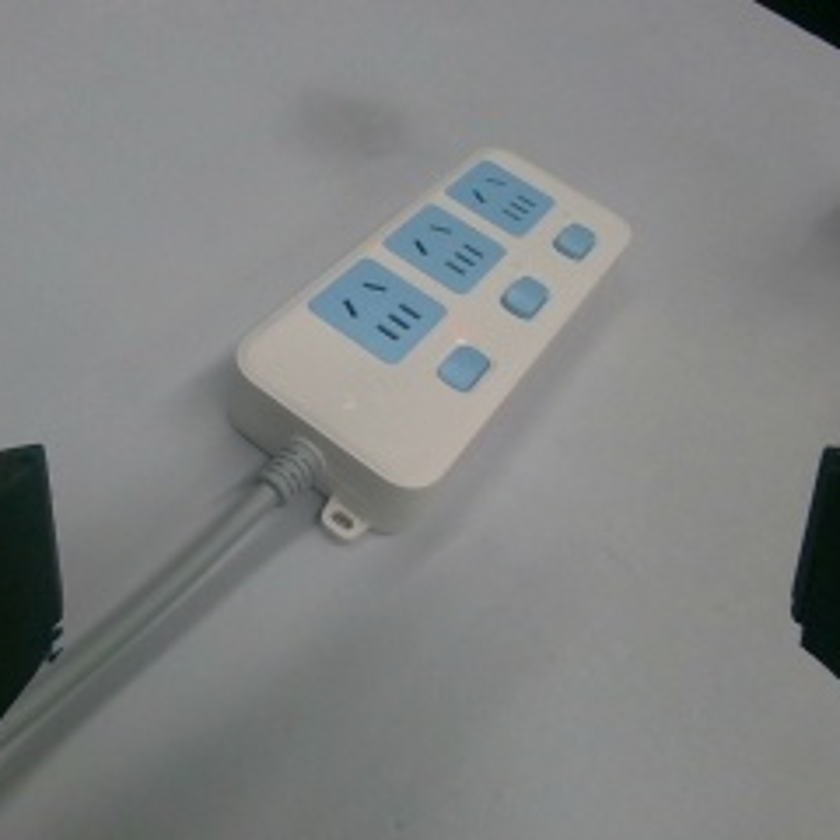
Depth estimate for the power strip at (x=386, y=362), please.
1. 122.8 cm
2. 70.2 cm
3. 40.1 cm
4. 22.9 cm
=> 4
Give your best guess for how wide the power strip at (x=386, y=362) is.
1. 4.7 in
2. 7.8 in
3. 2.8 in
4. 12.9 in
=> 3
